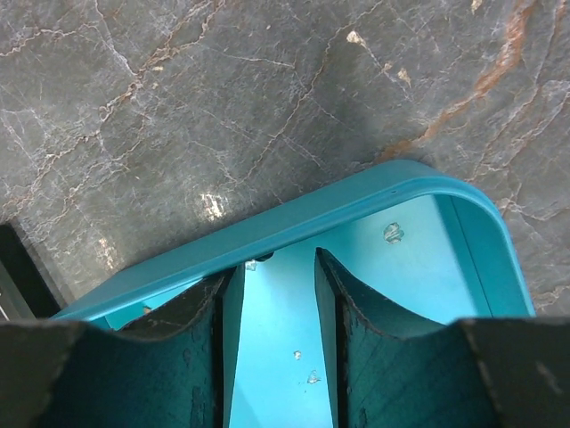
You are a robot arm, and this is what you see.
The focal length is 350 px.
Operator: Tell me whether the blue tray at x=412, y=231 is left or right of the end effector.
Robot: right
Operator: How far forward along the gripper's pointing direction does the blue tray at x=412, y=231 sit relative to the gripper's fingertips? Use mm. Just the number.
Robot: 11
